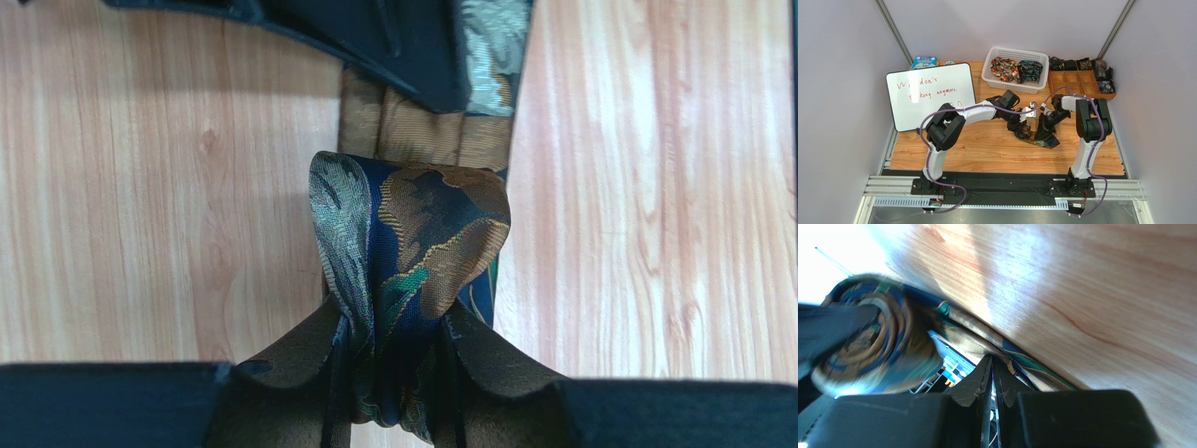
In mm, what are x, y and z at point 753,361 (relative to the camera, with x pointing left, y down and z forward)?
(-168, 65, 206)

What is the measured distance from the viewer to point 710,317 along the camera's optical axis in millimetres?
203

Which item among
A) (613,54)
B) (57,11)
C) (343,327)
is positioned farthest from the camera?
(613,54)

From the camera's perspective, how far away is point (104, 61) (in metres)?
0.170

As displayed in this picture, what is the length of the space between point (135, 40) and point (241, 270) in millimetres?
98

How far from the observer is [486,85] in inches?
6.87

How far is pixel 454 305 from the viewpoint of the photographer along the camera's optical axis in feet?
0.371

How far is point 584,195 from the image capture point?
194 millimetres

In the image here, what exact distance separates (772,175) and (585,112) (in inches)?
3.81

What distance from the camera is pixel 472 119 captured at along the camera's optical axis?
6.92 inches

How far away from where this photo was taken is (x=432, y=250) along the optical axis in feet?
0.348

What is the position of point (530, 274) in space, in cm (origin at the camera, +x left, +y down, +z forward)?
(-5.7, 2.2, 19.2)

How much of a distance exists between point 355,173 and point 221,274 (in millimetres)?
98

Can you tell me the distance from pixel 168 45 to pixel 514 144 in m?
0.145

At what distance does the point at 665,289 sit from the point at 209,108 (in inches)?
8.36

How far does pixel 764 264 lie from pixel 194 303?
256 mm

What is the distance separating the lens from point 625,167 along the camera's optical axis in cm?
19.6

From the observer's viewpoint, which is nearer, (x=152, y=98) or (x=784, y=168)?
(x=152, y=98)

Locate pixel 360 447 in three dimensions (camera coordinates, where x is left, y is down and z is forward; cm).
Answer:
(1.6, 9.5, 18.5)

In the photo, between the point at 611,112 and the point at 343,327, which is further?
the point at 611,112

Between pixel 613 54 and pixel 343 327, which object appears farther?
pixel 613 54

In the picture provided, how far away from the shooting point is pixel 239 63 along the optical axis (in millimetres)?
176

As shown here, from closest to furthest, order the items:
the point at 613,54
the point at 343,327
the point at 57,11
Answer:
the point at 343,327, the point at 57,11, the point at 613,54
